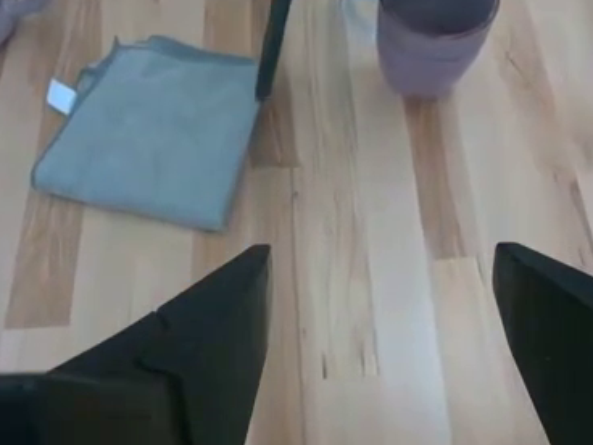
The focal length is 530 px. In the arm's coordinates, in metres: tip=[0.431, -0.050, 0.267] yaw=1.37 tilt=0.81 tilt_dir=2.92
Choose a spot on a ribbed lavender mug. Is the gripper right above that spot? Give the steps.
Ribbed lavender mug: pixel (426, 71)
Going straight down, the gripper lands at: (337, 375)
Error right in the picture ≈ 0.063 m
Error up in the picture ≈ 0.208 m
Picture right, in the arm's axes = (cos(yaw), sin(yaw)) = (cos(1.37), sin(1.37)) = (0.199, 0.980)
Picture up, in the arm's axes = (-sin(yaw), cos(yaw)) = (-0.980, 0.199)
Move = error right · picture right + error up · picture up = 0.063 · (0.199, 0.980) + 0.208 · (-0.980, 0.199) = (-0.191, 0.103) m
Goal = tip + move = (0.431, -0.050) + (-0.191, 0.103) = (0.240, 0.053) m
Length of the move = √((-0.191)² + 0.103²) = 0.217 m
Lined up (within 0.02 m)? 0.217 ≥ 0.02, so no
